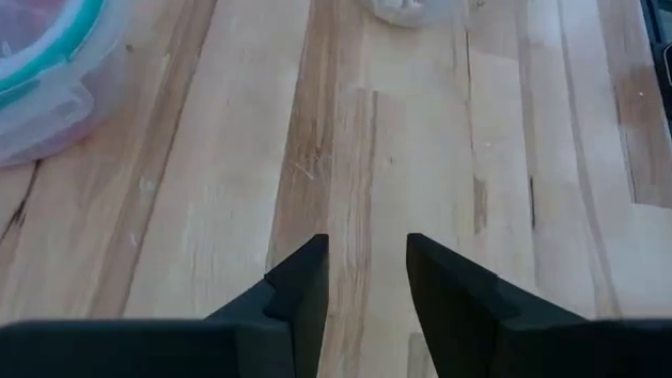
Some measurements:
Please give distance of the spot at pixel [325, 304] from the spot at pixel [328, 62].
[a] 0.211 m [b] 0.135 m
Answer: [a] 0.211 m
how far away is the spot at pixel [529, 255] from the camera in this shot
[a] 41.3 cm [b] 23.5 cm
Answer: [b] 23.5 cm
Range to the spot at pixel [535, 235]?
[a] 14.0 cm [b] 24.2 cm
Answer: [b] 24.2 cm
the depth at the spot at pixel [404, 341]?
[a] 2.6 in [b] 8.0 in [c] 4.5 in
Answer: [b] 8.0 in
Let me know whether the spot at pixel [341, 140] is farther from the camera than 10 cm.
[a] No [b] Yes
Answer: [b] Yes
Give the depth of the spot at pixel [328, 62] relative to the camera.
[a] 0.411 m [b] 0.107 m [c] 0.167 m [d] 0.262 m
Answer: [d] 0.262 m
